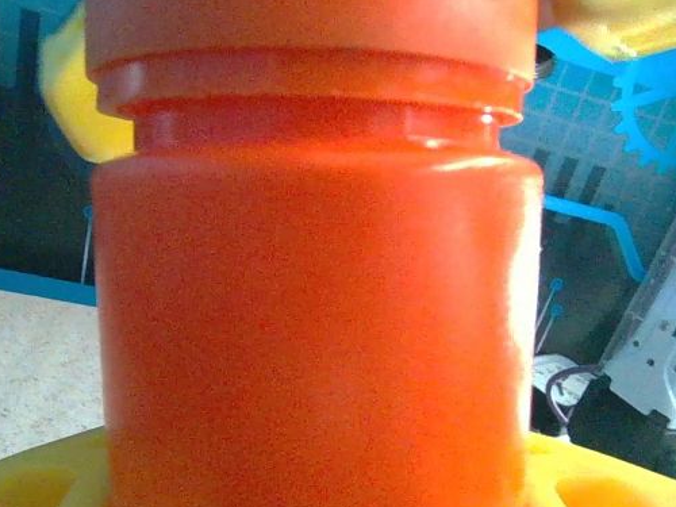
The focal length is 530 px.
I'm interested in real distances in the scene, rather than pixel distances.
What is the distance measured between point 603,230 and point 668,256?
103 millimetres

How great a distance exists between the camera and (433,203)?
0.051 m

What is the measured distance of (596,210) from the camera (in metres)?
0.727

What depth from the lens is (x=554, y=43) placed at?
2.090 ft

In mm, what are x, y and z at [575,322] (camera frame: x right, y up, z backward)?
(348, -101, -790)

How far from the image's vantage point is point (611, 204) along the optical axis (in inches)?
28.64

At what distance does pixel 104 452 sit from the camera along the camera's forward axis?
0.074 meters

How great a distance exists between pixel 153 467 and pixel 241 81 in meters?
0.041

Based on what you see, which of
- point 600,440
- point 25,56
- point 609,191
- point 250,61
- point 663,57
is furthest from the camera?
point 609,191

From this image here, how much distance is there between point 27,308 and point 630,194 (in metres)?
0.766

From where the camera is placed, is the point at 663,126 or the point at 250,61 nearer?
the point at 250,61

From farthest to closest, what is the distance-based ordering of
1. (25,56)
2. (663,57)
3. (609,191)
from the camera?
(609,191), (663,57), (25,56)

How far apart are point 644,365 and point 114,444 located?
1.453 feet

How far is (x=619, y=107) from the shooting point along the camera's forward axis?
678 millimetres

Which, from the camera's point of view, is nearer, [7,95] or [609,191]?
[7,95]

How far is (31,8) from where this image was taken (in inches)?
20.89

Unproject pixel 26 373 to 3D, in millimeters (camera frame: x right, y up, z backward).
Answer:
(-285, -110, -463)

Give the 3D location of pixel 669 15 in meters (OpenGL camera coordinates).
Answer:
(0.038, 0.028, -0.063)

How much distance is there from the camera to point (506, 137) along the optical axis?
2.198 feet

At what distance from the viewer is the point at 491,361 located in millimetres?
57

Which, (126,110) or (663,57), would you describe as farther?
(663,57)

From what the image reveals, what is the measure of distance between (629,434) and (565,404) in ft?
0.741

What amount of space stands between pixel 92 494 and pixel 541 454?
0.200 ft
